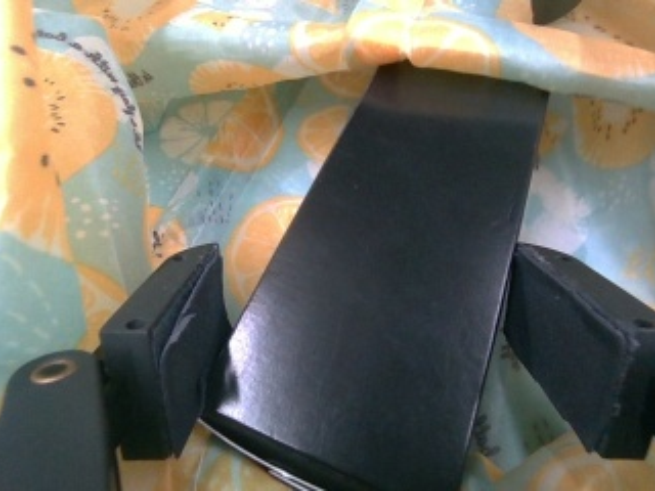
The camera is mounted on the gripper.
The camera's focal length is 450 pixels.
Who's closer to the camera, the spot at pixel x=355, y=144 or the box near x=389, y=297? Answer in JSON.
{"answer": "box near x=389, y=297"}
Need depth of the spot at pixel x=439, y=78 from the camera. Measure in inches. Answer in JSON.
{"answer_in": 4.9}
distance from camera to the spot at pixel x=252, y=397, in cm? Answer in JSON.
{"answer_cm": 8.0}
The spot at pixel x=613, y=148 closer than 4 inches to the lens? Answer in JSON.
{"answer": false}
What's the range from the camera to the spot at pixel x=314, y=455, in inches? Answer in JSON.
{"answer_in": 3.0}
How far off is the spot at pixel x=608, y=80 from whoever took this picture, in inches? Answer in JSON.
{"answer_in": 4.9}
